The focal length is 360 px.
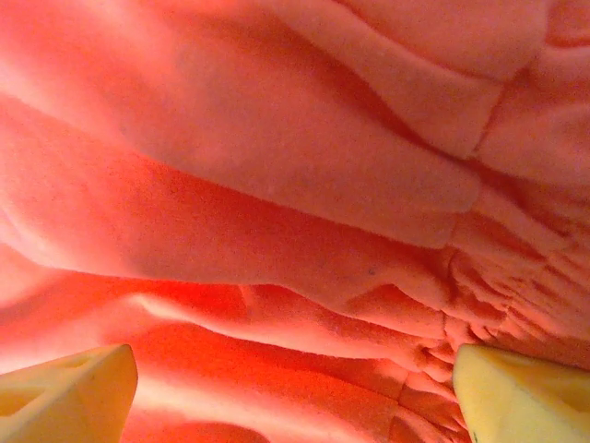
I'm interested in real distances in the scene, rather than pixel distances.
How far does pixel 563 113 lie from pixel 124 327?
12.7 centimetres

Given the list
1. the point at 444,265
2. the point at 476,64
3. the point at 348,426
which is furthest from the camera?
the point at 348,426

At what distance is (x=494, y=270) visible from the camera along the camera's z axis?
0.078 meters

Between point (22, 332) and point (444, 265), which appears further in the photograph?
point (22, 332)

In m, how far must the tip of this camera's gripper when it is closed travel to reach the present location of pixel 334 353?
0.012

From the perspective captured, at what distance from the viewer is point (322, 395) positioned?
0.362 ft

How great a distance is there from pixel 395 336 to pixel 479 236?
0.036m

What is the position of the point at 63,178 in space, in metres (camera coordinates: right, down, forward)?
(-0.060, -0.012, 0.093)

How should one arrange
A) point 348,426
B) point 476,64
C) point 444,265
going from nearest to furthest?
point 476,64, point 444,265, point 348,426

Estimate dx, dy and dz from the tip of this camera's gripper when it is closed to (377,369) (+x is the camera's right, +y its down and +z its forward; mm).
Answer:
(24, 8, 14)

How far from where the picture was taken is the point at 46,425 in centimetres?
6.2

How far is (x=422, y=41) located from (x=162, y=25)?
51mm

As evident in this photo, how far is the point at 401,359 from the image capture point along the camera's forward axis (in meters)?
0.097

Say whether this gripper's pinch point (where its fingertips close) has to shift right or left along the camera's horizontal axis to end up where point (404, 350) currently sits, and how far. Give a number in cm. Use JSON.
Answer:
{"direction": "right", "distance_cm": 2.8}

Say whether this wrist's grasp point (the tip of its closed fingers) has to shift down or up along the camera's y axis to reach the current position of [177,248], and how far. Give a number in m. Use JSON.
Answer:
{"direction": "up", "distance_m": 0.030}

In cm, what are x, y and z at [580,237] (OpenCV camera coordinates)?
(5.5, 0.2, 6.9)

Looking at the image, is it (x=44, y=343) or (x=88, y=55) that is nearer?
(x=88, y=55)

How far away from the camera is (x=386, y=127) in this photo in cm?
7.2

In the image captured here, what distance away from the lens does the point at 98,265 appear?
9.5cm

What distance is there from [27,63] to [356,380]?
0.392ft

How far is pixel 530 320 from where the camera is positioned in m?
0.077

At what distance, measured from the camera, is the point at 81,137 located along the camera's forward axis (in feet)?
0.297

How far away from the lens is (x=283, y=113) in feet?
0.241

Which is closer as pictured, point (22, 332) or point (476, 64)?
point (476, 64)

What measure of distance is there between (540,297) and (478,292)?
0.46 inches

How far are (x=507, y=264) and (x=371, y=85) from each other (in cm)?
4.6

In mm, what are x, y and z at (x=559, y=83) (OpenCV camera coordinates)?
(45, -24, 62)
